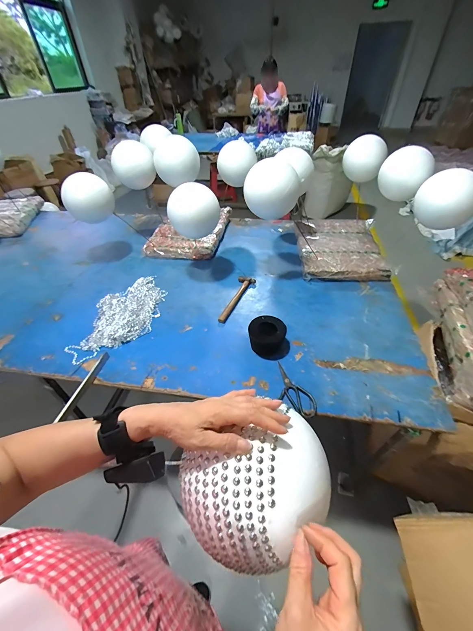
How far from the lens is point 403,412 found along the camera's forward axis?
68.8cm

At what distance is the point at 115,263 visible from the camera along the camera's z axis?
1300mm

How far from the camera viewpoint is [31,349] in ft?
3.110

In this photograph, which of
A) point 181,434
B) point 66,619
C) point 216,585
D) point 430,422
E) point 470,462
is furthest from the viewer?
point 216,585

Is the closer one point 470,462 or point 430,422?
point 430,422

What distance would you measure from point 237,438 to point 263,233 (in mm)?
1359

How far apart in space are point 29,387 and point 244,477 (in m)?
2.231

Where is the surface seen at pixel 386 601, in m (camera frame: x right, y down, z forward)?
(0.541, 1.031, 0.947)

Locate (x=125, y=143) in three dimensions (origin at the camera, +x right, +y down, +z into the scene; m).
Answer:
(-0.556, -0.861, 1.315)

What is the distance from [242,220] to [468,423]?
4.722ft

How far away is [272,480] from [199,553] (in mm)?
1139

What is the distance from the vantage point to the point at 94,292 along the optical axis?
3.786 ft

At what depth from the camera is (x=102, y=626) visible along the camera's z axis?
187 millimetres

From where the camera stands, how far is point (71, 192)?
3.684 feet

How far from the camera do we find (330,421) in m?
1.358

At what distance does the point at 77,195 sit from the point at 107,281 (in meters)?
0.382

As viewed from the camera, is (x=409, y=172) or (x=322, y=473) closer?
(x=322, y=473)

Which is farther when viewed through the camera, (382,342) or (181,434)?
(382,342)

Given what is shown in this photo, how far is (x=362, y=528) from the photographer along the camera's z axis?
43.17 inches

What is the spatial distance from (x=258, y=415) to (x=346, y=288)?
944mm

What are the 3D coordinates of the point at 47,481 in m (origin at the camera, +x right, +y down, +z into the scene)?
(-0.228, 0.201, 0.317)

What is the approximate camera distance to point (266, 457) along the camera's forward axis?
0.287 metres

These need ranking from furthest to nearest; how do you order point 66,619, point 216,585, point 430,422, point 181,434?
point 216,585, point 430,422, point 181,434, point 66,619
